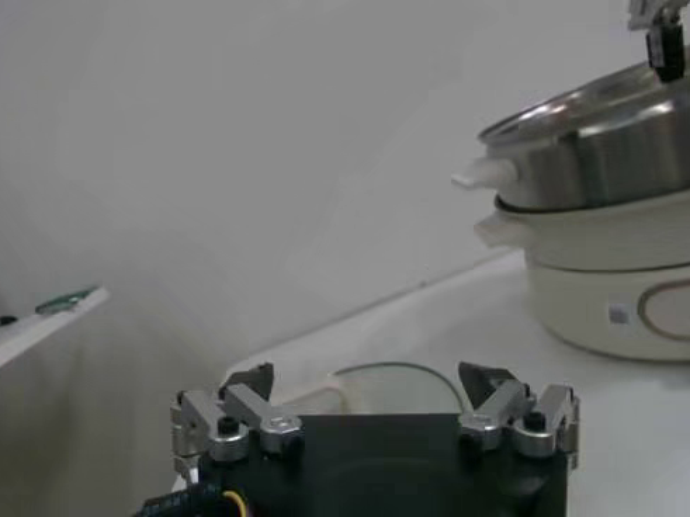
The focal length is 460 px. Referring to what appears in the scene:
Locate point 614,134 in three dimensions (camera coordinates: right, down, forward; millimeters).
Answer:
(185, -85, 316)

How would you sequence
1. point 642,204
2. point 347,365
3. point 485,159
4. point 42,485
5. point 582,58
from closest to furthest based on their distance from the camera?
point 642,204
point 485,159
point 347,365
point 582,58
point 42,485

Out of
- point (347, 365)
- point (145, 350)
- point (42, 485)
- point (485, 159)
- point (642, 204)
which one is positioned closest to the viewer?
point (642, 204)

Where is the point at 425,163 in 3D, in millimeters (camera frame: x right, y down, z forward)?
(126, -149, 728)

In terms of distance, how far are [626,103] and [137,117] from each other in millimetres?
663

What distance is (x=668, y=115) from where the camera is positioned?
0.974 ft

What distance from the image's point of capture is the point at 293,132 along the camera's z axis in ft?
2.353

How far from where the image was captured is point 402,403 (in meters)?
0.470

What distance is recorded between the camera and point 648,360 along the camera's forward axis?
388 mm

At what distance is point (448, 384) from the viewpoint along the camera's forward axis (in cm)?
47.2

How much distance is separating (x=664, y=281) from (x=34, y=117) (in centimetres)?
84.9

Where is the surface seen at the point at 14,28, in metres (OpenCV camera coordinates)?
(-0.496, -0.344, 0.686)

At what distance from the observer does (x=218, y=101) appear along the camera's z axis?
0.707 metres

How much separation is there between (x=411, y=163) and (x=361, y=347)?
0.298 meters

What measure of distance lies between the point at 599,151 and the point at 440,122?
410 millimetres

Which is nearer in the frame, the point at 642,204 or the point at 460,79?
the point at 642,204

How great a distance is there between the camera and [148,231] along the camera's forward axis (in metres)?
0.755

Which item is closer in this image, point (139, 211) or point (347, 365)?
point (347, 365)

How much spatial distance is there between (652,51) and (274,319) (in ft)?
2.044

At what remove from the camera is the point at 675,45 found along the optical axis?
1.094 feet

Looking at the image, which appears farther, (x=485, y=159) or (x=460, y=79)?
(x=460, y=79)

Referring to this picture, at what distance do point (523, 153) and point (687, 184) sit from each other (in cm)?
11.6

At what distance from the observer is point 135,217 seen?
75.0cm
